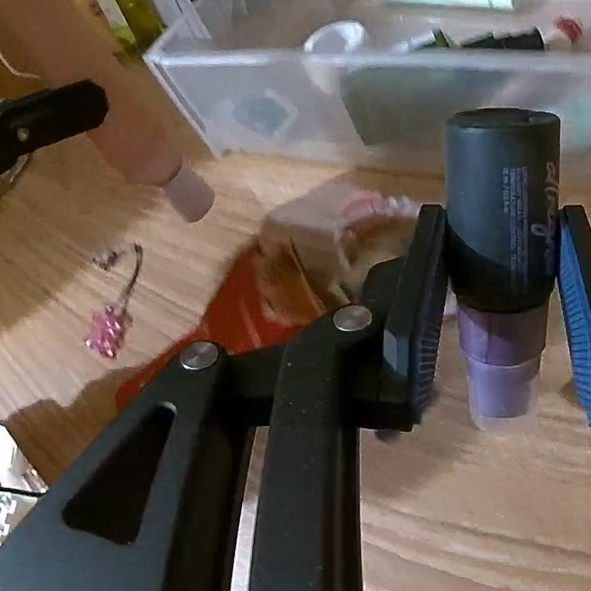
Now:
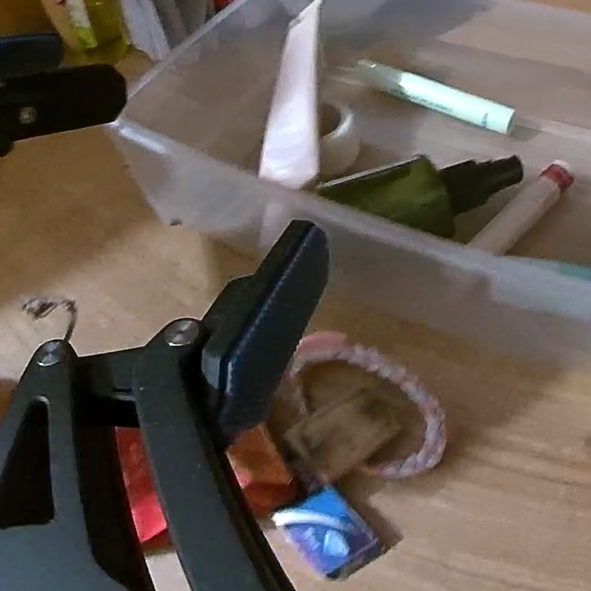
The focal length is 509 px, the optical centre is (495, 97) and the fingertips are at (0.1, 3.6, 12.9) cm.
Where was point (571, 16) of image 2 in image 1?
out of view
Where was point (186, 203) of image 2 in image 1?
[231, 122]
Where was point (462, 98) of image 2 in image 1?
out of view
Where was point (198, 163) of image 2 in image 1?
[237, 80]
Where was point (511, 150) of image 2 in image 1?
[522, 23]
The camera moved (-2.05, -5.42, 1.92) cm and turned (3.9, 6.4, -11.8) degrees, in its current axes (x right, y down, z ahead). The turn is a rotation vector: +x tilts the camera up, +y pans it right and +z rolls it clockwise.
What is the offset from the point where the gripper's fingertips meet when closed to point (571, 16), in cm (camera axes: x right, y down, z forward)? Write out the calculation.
In image 1: out of view, so can't triangulate
Depth by eye ≈ 26.2 cm
Right of the camera ≈ 4.0 cm
Down from the camera ≈ -4.3 cm
From the fingertips = (right, down, depth) - fingertips = (4.0, -4.3, 26.2) - (0.1, 3.6, 12.9) = (3.9, -7.9, 13.3) cm
Is that point where the fingertips would close? no
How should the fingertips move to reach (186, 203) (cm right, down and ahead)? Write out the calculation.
In image 1: (231, 122)
Lens distortion: too large to triangulate
Depth by eye ≈ 20.6 cm
Right of the camera ≈ -14.7 cm
Down from the camera ≈ 5.1 cm
From the fingertips = (right, down, depth) - fingertips = (-14.7, 5.1, 20.6) - (0.1, 3.6, 12.9) = (-14.8, 1.5, 7.7) cm
Is that point where the fingertips would close? no
